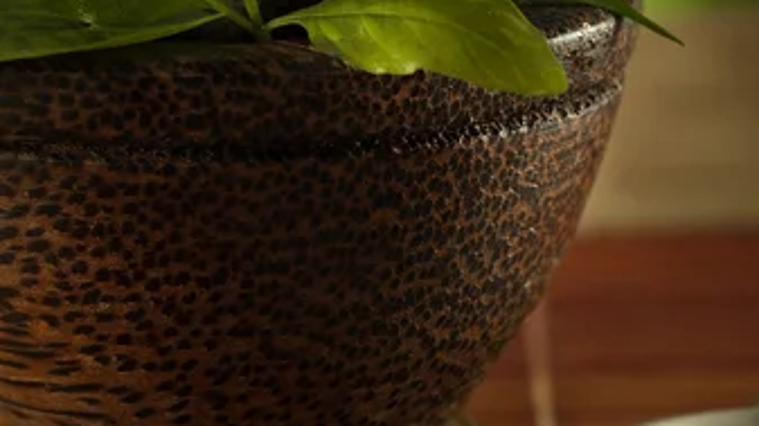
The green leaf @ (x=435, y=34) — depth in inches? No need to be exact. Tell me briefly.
Approximately 19 inches.
